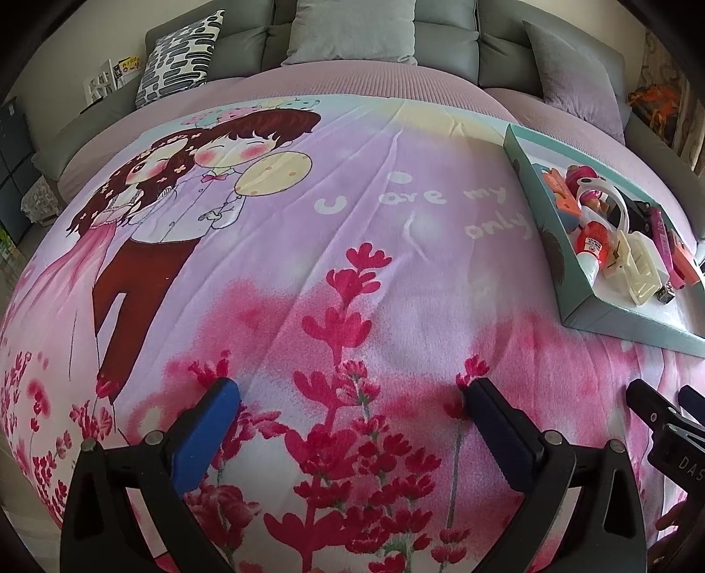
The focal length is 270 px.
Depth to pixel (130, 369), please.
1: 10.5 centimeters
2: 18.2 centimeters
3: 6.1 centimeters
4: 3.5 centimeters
1

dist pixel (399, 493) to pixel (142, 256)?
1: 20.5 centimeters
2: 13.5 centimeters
1

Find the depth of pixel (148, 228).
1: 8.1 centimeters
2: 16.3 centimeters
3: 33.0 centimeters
2

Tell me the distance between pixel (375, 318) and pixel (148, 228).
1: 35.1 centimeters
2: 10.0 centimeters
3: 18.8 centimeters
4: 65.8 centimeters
3

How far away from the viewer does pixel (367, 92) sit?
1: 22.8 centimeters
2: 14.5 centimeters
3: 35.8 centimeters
3

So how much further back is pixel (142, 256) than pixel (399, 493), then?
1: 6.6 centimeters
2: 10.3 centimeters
1

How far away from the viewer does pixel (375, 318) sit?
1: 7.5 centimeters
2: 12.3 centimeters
2

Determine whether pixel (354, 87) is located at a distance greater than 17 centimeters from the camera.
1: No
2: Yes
2

